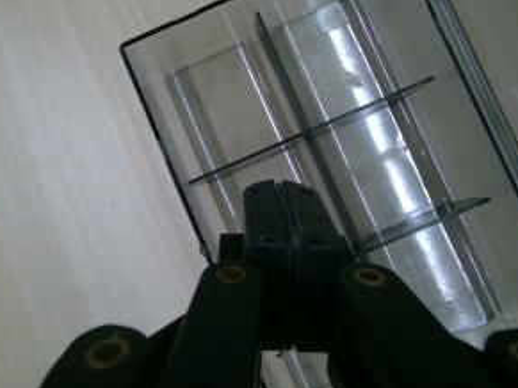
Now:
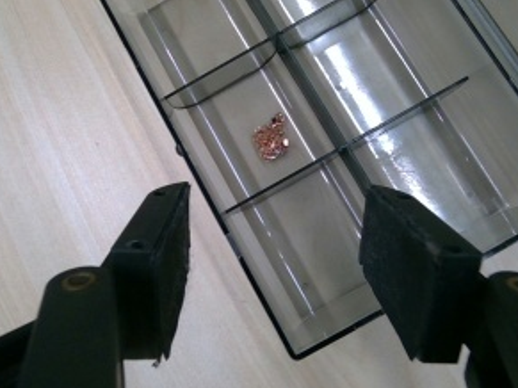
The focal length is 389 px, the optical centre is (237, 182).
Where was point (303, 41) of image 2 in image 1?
[330, 129]
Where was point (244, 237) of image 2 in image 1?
hidden
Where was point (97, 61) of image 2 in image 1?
[118, 118]
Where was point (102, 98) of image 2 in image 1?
[121, 158]
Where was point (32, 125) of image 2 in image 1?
[47, 176]
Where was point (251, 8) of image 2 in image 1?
[282, 83]
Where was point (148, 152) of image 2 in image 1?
[164, 219]
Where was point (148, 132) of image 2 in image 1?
[166, 199]
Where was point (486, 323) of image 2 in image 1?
on the gripper
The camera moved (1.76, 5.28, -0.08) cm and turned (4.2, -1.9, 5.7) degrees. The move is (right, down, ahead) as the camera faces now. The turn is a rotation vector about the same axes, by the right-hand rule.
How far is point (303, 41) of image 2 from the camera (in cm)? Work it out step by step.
Match in image 1: (330, 129)
Lens distortion: small
Without the rotation = (330, 129) rotated by (-4.2, 1.9, -5.7) degrees = (339, 148)
Disparity in y = 148 - 41 = 107 px
Pixels from centre = 148 - 182 = -34 px
Depth = (focal length * move down - pixels from centre * move ahead) / disparity = (389 * 5.28 - (-34) * (-0.08)) / 107 = (2053.92 - 2.72) / 107 = 2051.2 / 107 = 19.2 cm
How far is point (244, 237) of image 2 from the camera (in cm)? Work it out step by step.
Match in image 1: hidden, so can't triangulate
Depth by eye: about 19.0 cm
